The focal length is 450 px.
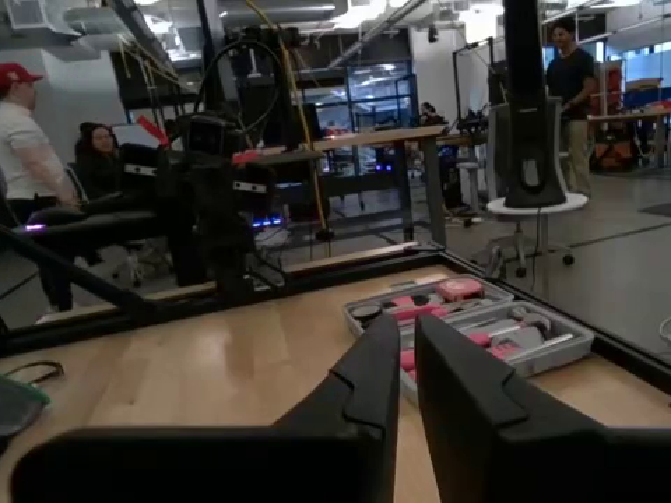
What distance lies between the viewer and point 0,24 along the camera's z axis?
480.1cm

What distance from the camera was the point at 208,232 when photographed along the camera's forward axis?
0.704m

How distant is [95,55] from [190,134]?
18.030ft

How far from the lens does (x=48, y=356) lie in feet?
2.188

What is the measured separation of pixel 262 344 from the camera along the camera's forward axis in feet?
1.950

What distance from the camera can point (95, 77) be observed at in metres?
5.142

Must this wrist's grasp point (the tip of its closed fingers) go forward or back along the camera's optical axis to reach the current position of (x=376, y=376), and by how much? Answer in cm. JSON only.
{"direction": "back", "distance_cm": 3.7}

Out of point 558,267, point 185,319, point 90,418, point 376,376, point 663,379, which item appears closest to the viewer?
point 376,376

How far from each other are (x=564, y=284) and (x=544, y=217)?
1.006 metres

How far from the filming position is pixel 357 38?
208.25 inches

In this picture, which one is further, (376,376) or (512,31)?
(512,31)

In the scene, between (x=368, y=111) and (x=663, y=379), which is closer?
(x=663, y=379)

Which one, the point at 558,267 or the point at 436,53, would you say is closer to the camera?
the point at 558,267

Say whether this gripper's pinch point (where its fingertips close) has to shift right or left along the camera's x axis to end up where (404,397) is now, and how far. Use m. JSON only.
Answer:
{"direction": "right", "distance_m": 0.049}

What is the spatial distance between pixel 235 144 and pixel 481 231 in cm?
352.2

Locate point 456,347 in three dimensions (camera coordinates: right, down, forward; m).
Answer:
(0.022, 0.018, 0.082)

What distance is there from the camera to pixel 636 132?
17.536 feet

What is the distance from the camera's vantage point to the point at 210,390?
50.1 cm

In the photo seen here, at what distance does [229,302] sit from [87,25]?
212.18 inches

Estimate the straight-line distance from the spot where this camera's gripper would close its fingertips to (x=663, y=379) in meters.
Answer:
0.390

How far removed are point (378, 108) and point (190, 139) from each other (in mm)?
4886

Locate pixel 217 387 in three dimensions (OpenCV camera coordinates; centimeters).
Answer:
(-12.9, 15.0, 50.5)

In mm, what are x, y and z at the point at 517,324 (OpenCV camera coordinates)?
(204, 82, 493)

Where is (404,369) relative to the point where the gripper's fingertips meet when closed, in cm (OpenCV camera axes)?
(5.1, 9.7, 33.4)

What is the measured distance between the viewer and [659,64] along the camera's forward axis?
5.046 m

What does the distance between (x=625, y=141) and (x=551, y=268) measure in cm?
373.0

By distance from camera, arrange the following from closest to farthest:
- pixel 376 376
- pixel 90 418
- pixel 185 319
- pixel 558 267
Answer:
pixel 376 376
pixel 90 418
pixel 185 319
pixel 558 267
